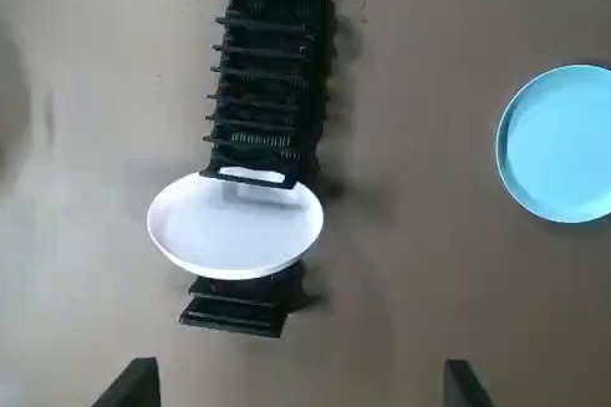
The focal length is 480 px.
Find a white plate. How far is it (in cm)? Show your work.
Pixel: (220, 229)
Edges: (146, 220), (316, 236)
Apparent size = sqrt((316 - 146)**2 + (236 - 220)**2) = 171 px
True size ~ 17.5 cm
Depth = focal length * true size / apparent size = 480 * 17.5 / 171 = 49.1 cm
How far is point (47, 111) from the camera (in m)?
0.604
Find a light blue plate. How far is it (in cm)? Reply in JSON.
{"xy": [576, 131], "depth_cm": 57.5}
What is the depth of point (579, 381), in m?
0.620
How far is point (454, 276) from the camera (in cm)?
60.9
